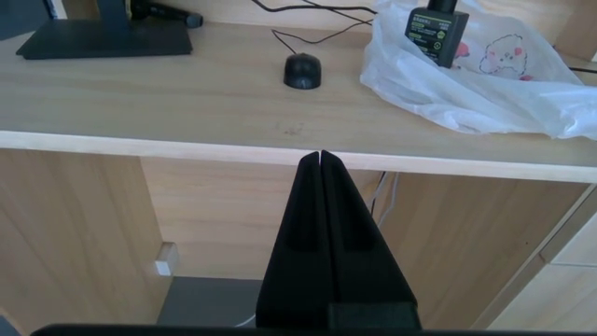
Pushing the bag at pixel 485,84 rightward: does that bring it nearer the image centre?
no
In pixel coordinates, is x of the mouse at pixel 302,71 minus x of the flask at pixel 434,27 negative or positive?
negative
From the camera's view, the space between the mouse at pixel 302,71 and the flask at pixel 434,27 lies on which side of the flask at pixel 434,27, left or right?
left
